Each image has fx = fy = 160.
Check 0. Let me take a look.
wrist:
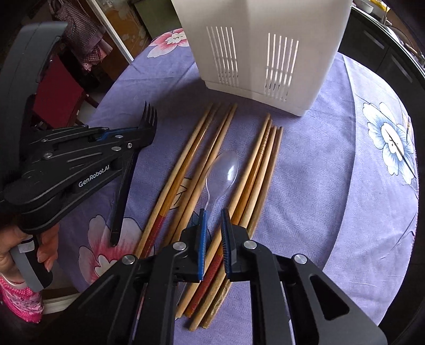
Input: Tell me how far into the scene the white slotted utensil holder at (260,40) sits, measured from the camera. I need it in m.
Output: Approx. 0.093 metres.
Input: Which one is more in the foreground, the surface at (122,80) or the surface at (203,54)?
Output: The surface at (203,54).
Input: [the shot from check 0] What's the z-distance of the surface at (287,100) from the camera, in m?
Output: Approx. 0.148 metres.
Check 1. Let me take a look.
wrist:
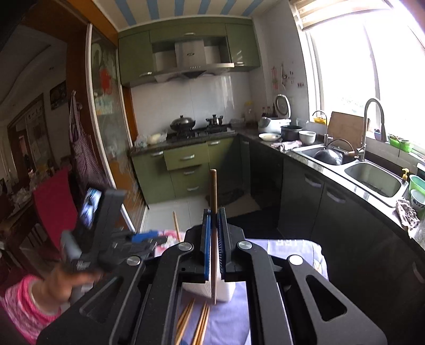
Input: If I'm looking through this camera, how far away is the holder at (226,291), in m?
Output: Approx. 0.293 metres.
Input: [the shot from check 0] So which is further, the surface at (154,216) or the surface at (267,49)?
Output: The surface at (154,216).
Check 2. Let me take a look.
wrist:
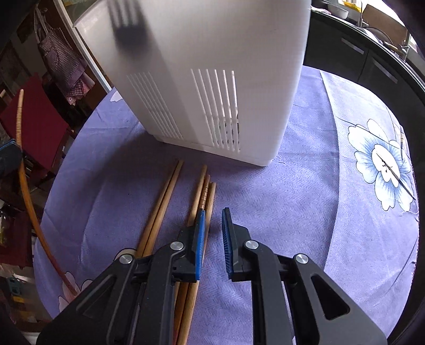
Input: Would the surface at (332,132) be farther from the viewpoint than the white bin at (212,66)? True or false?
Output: True.
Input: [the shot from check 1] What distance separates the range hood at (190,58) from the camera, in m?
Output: Approx. 1.655 metres.
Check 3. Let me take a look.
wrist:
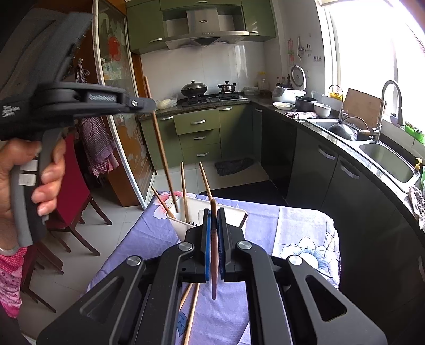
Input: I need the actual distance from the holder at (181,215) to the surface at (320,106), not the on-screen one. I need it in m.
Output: Approx. 1.253 metres.
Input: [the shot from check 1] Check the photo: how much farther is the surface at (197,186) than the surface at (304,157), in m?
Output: Approx. 1.144 metres.
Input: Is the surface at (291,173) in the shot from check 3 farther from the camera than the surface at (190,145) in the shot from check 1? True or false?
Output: False.
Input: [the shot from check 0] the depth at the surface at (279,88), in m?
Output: Approx. 0.137 metres.
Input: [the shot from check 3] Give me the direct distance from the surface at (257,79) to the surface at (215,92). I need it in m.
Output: Approx. 0.672 metres.
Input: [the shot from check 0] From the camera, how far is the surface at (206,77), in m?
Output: Approx. 0.175 metres.
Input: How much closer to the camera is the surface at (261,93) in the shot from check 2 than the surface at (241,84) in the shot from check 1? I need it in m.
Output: 2.118 metres.
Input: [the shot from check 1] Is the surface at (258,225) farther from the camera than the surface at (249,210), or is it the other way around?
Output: The surface at (249,210).
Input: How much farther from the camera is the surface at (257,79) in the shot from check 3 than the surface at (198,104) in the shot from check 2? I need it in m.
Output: 1.954 metres.
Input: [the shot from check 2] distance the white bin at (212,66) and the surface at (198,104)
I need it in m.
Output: Approx. 0.034 metres.
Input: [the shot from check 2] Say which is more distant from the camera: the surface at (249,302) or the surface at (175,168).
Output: The surface at (175,168).
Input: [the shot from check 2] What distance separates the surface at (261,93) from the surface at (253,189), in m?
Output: Approx. 0.088 metres.
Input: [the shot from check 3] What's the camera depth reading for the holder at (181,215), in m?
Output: Approx. 0.335 metres.
